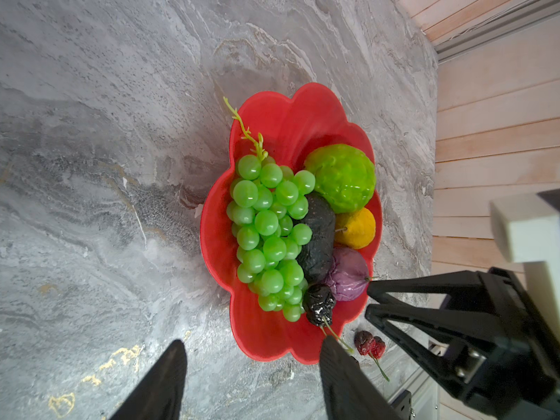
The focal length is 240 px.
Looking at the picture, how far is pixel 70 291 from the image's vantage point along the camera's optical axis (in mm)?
141

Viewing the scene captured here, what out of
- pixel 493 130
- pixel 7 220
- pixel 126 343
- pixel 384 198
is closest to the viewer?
pixel 7 220

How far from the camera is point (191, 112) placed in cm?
20.0

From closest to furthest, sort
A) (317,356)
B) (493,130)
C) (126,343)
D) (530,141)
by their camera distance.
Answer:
1. (126,343)
2. (317,356)
3. (530,141)
4. (493,130)

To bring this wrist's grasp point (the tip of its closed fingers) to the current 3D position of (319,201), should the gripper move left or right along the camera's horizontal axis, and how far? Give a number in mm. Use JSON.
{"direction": "right", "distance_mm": 50}

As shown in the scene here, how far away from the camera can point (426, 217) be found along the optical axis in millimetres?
596

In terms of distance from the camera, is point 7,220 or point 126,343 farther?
point 126,343

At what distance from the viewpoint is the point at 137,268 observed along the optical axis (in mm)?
170

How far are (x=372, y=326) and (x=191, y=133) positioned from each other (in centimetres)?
41.1

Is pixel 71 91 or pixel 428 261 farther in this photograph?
pixel 428 261

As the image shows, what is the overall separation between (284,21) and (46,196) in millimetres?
283

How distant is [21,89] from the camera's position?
4.96 inches

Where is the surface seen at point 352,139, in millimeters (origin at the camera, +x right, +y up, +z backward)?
(81, 76, -287)

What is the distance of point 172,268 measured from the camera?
18.8cm

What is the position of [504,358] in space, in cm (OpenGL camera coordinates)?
(14.1, -8.8, -16.5)

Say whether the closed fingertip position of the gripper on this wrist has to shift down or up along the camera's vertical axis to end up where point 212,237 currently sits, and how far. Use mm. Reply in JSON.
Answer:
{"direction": "up", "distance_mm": 35}

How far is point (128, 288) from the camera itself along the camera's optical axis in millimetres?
165

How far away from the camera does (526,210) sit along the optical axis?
154mm

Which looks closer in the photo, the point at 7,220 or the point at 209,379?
the point at 7,220

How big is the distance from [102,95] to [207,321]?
19.1 centimetres

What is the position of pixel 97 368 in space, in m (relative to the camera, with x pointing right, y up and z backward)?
(-0.131, -0.106, -0.151)

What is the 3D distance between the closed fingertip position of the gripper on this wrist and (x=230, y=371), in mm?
172

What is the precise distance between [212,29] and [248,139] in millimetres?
109

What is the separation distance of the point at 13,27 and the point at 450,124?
2.680ft

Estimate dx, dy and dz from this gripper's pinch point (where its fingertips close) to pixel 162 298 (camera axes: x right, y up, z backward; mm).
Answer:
(-85, -15, -91)

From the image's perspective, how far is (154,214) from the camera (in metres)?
0.18

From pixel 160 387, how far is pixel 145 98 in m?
0.18
